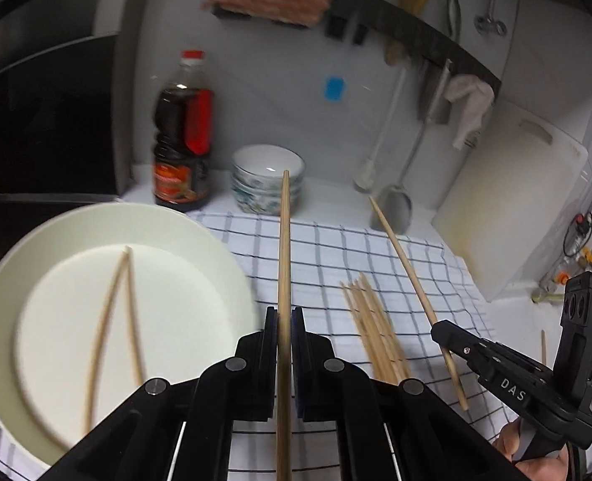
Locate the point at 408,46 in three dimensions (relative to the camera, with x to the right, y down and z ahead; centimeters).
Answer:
(21.2, -36.1, 34.1)

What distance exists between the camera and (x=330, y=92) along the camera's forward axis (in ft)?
1.149

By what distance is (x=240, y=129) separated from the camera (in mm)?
432

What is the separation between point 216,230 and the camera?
371 mm

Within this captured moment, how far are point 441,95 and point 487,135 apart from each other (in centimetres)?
19.8

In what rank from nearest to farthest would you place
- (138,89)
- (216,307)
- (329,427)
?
(329,427), (216,307), (138,89)

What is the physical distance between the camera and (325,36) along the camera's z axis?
1.099 ft

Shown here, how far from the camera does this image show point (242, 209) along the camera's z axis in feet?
1.411

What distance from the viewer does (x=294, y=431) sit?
19.2 centimetres

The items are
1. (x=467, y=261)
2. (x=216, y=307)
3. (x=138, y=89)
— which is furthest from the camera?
(x=467, y=261)

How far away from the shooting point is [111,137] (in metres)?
0.308

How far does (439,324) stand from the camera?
182 mm

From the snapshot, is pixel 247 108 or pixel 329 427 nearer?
pixel 329 427

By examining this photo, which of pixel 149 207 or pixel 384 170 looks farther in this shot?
pixel 384 170

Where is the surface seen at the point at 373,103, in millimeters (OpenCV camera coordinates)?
(148, -261, 423)

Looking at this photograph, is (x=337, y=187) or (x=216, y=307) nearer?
(x=216, y=307)

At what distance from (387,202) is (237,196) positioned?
0.277 m

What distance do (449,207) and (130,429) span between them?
692 millimetres

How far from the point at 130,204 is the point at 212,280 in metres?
0.135

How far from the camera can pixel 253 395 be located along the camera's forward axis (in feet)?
0.216

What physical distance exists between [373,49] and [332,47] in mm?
77

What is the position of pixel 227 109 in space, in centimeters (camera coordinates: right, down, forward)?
(-11.8, -23.4, 40.4)

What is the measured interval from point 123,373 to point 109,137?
351 millimetres
